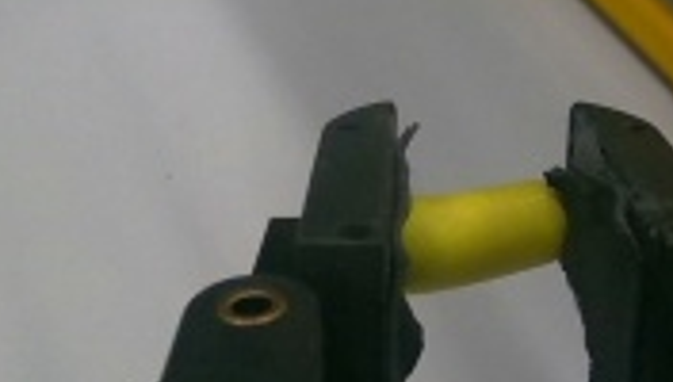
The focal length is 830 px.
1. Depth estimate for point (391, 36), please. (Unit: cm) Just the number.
31.9
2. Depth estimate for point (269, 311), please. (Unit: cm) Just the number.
7.1
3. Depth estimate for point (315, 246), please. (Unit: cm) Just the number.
7.4
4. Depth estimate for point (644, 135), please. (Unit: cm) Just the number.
9.2
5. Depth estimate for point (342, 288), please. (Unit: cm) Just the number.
7.4
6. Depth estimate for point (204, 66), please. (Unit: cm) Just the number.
30.0
